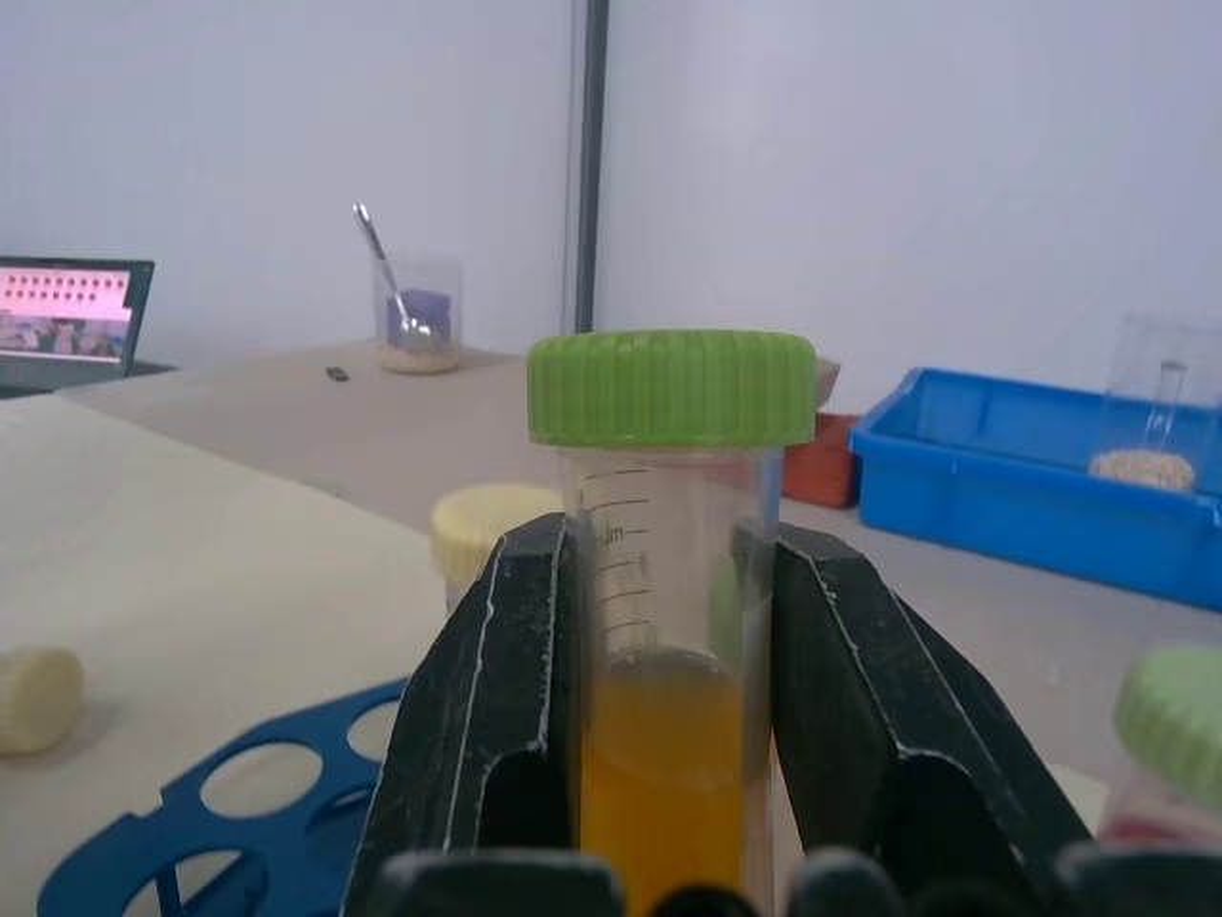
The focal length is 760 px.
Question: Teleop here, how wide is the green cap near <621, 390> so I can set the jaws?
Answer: 0.4 inches

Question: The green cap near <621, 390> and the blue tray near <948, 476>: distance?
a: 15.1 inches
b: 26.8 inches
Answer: a

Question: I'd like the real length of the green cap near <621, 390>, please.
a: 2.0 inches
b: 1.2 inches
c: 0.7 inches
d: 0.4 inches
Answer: b

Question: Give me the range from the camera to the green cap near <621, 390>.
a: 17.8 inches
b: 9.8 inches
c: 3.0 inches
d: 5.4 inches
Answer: c

